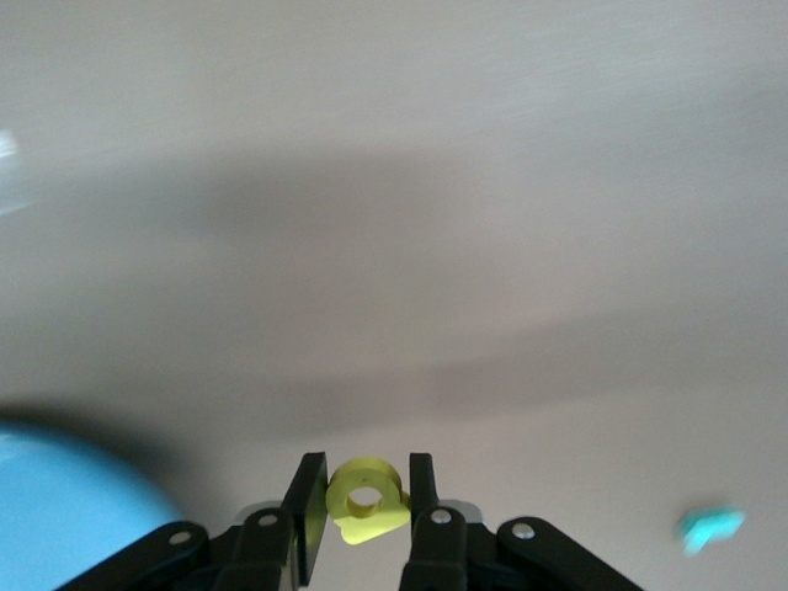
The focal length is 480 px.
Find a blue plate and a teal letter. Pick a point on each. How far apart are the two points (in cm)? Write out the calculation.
Blue plate: pixel (60, 504), depth ≈ 24.4 cm
Teal letter: pixel (711, 527), depth ≈ 24.6 cm
Gap across the image ≈ 33.7 cm
Depth gap = 24.6 − 24.4 = 0.2 cm
Total distance = √(gap across the image² + depth gap²) = √(33.7² + 0.2²) = 33.7 cm
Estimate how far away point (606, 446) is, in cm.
23.8
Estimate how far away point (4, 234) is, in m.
0.202
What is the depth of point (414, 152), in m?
0.192
